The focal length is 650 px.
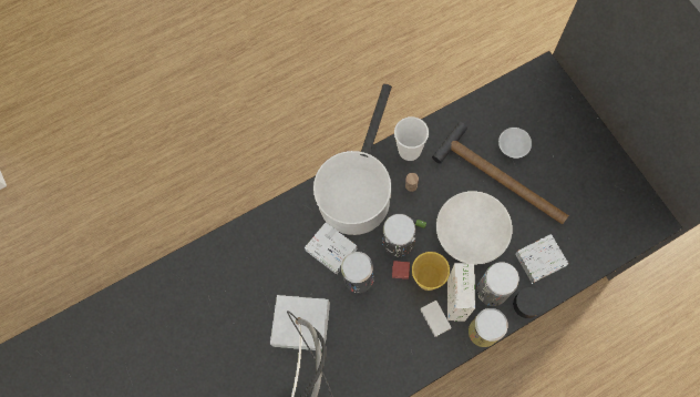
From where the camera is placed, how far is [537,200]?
147.7cm

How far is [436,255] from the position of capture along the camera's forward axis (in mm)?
1400

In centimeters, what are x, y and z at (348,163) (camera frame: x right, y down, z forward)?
(-0.3, -8.1, 151.9)

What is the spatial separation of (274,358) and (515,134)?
0.761 meters

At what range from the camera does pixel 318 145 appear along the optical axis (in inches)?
89.43

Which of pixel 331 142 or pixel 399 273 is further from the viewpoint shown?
pixel 331 142

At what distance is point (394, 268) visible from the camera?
1.447 m

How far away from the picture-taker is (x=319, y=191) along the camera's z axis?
1.509 metres

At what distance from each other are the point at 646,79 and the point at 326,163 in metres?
0.720

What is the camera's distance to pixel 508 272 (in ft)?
4.297

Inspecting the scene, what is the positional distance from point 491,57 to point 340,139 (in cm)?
62.9

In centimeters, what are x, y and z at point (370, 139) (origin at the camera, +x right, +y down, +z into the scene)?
(4.6, -13.2, 146.5)

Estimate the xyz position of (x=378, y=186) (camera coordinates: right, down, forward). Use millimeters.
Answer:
(66, -27, 1530)

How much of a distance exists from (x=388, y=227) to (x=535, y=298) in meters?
0.354

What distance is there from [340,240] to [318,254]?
0.059 metres

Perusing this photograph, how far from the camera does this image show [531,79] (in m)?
1.605

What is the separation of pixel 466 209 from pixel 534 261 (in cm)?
19.3

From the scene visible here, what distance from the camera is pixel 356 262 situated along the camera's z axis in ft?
4.442

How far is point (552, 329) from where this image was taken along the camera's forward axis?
6.651ft
